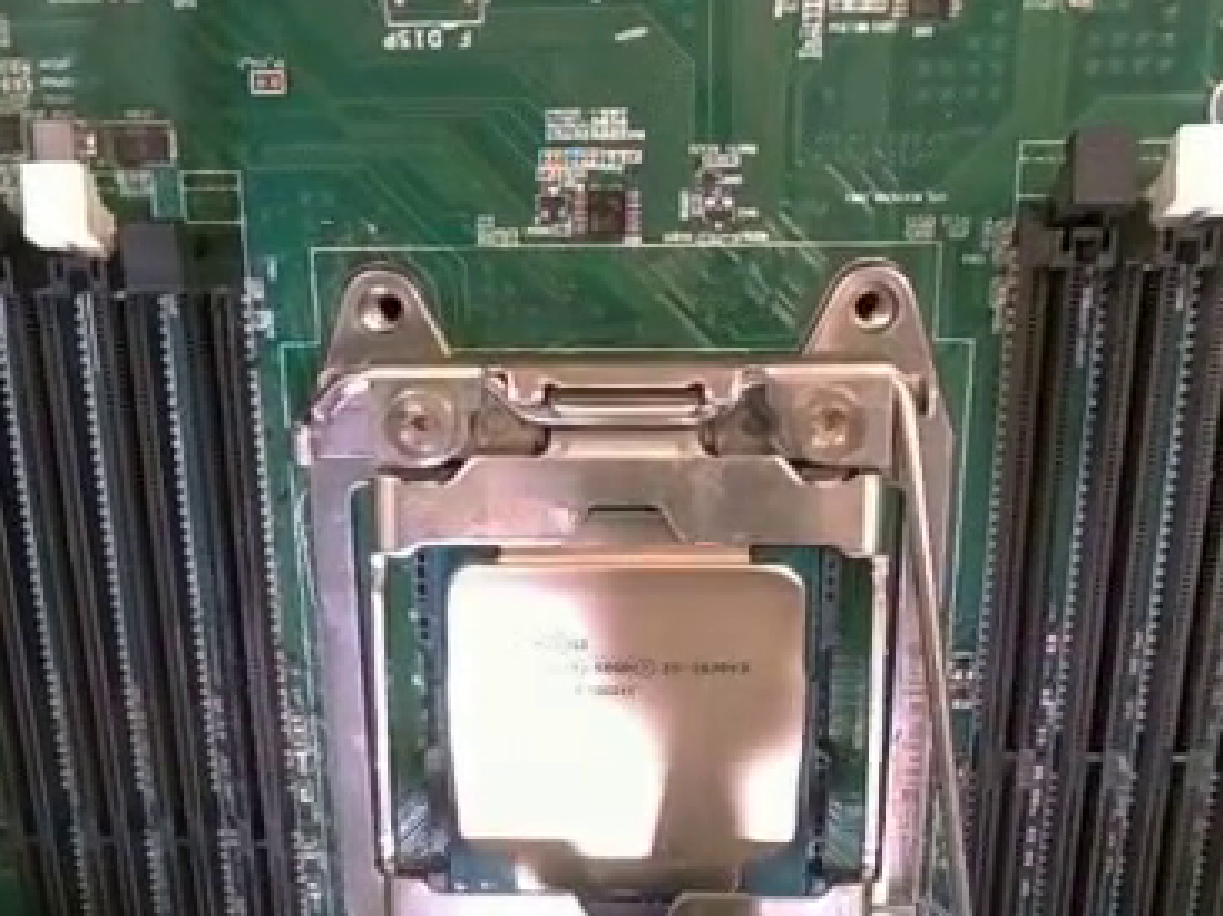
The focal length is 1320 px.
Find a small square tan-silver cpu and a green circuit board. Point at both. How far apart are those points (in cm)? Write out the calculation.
Small square tan-silver cpu: pixel (626, 700), depth ≈ 15.7 cm
Green circuit board: pixel (626, 38), depth ≈ 14.1 cm
Offset across the image ≈ 7.2 cm
Depth offset = 15.7 - 14.1 = 1.6 cm
Total distance = √(offset across the image² + depth offset²) = √(7.2² + 1.6²) = 7.4 cm
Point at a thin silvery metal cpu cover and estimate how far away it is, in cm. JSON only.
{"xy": [626, 493], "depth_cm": 15.0}
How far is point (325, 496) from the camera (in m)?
0.155
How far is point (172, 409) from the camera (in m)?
0.155
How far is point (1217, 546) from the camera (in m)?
0.151
